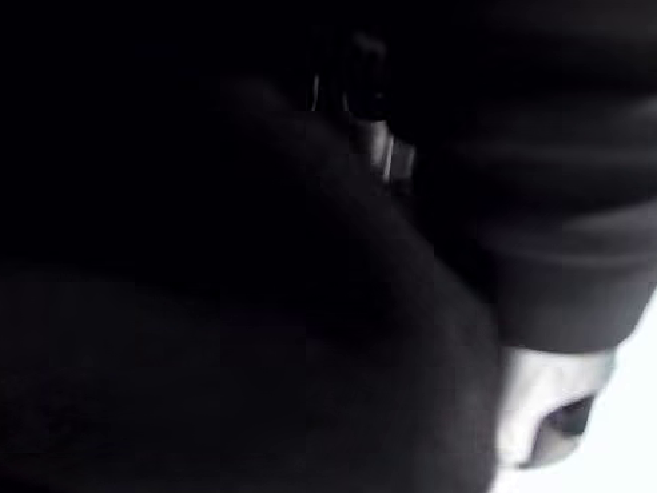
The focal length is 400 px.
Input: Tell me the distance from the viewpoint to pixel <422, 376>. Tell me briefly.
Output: The distance from the camera to pixel <422, 376> is 5.8 centimeters.
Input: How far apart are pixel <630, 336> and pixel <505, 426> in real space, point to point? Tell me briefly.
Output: distance from pixel <630, 336> to pixel <505, 426> is roughly 2.5 centimeters
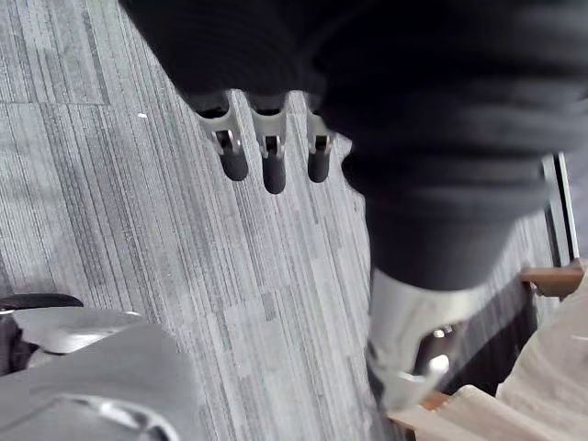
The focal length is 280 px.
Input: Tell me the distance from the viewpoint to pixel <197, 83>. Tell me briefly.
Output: The distance from the camera to pixel <197, 83> is 8.3 centimeters.
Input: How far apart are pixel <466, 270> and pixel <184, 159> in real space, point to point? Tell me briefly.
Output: distance from pixel <466, 270> to pixel <184, 159> is roughly 66.4 centimeters
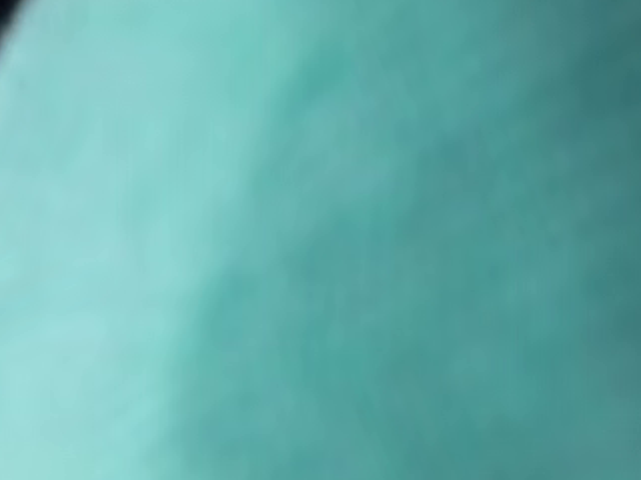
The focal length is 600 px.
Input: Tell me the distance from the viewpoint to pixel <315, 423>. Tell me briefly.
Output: The distance from the camera to pixel <315, 423> is 6.3 centimeters.
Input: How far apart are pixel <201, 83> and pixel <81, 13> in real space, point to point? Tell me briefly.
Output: distance from pixel <201, 83> to pixel <81, 13> is roughly 1.8 centimeters
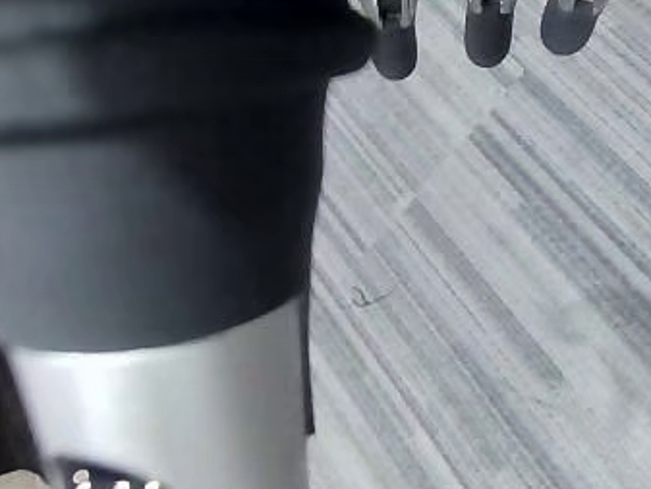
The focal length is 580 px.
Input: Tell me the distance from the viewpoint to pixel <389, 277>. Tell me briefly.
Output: The distance from the camera to pixel <389, 277> is 76.5 centimeters.
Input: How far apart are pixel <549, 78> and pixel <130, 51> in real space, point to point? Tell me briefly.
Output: distance from pixel <549, 78> to pixel <130, 51> is roughly 67.0 centimeters
